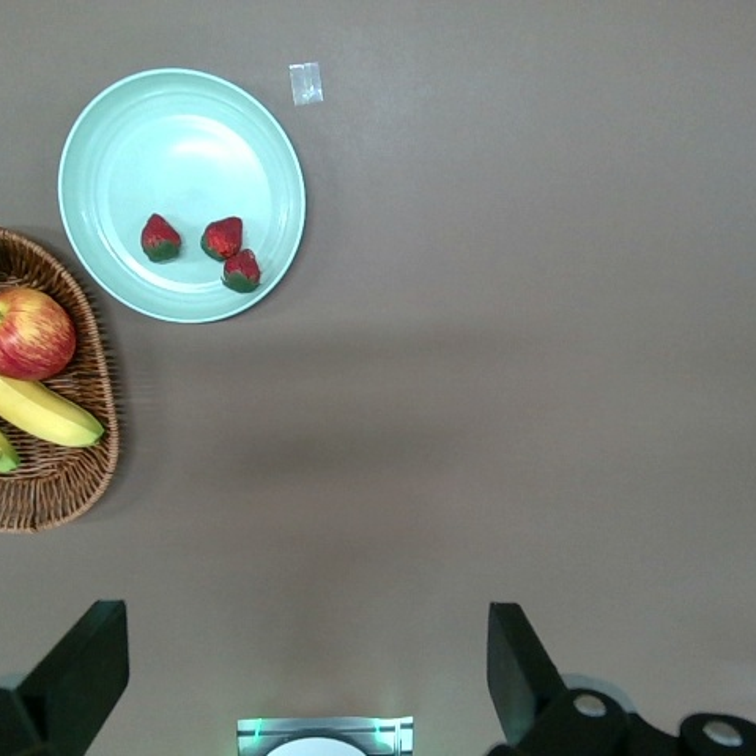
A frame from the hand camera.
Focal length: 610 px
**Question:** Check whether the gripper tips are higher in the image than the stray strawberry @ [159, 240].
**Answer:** no

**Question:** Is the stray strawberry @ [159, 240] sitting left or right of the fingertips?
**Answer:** left

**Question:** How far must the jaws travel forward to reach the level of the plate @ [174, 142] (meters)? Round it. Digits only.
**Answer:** 0.35

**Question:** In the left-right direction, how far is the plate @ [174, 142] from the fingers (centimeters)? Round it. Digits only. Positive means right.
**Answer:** -13

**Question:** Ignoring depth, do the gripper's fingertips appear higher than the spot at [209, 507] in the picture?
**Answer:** no

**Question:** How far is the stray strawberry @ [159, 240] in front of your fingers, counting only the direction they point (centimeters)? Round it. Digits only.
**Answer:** 34

